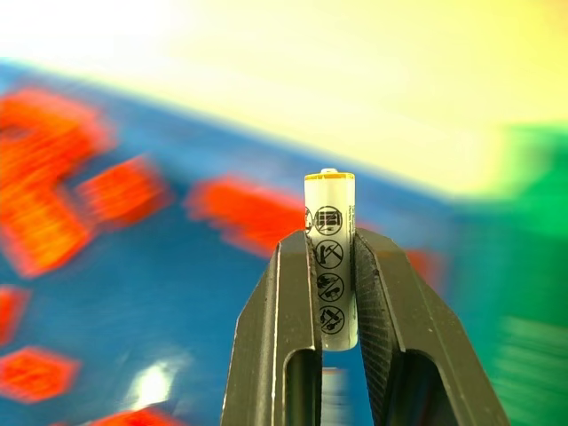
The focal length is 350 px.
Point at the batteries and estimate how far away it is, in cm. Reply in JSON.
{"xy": [329, 196], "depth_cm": 9.0}
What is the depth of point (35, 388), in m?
0.173
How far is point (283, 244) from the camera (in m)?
0.086
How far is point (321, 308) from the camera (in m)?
0.093
